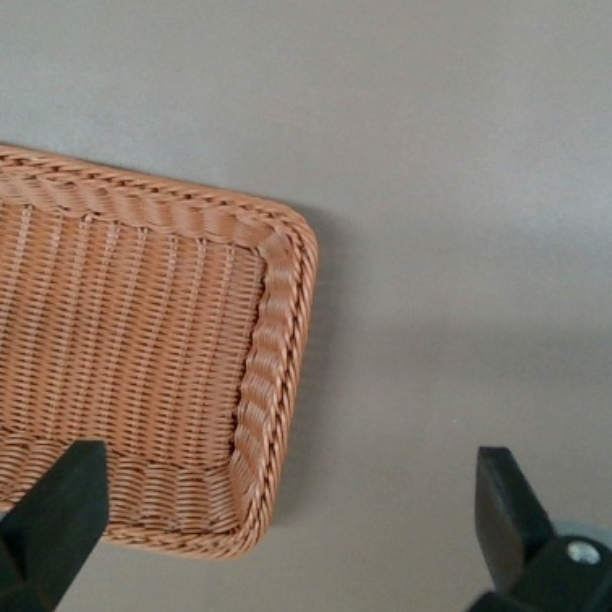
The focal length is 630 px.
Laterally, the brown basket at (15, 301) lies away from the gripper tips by 8.9 in to the left.
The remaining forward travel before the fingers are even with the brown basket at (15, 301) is 11.8 in.
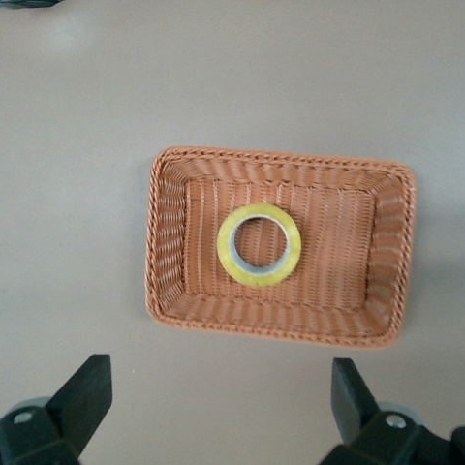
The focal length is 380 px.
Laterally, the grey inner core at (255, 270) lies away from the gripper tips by 0.9 in to the right.
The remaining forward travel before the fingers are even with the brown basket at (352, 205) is 14.9 in.
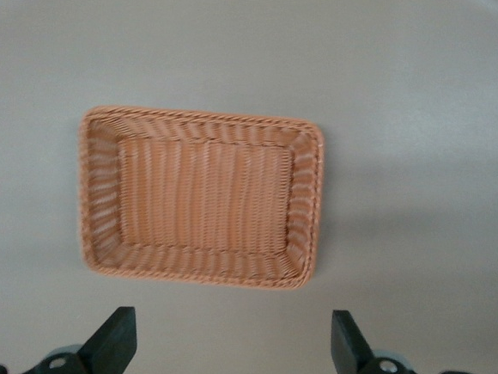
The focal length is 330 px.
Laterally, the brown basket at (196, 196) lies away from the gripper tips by 3.3 in to the left.
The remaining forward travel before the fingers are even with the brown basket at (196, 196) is 14.7 in.
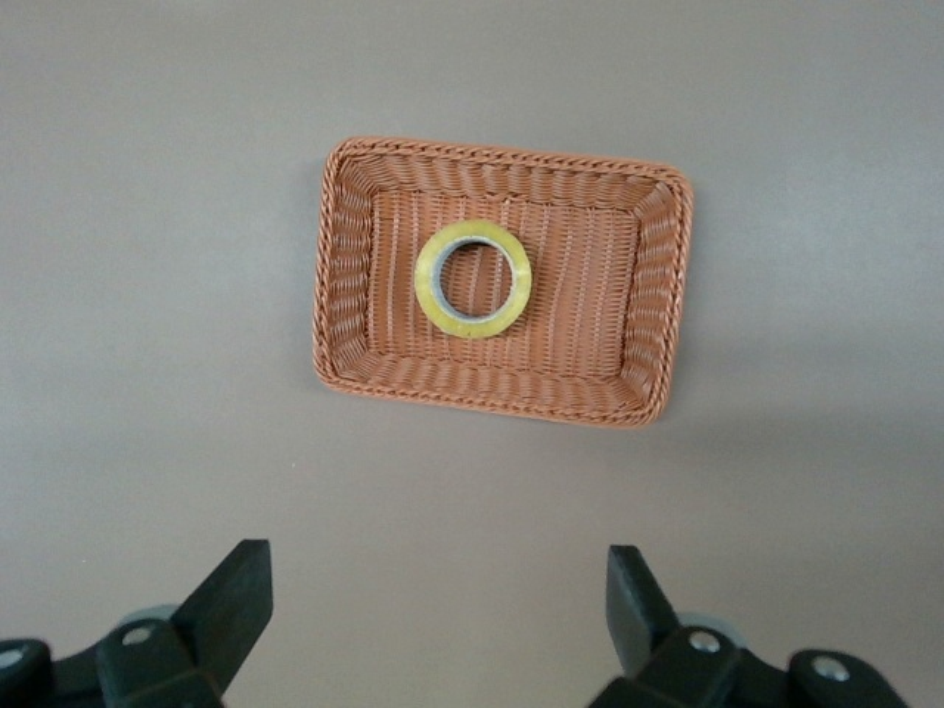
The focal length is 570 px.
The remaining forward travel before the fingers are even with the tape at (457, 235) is 15.7 in.
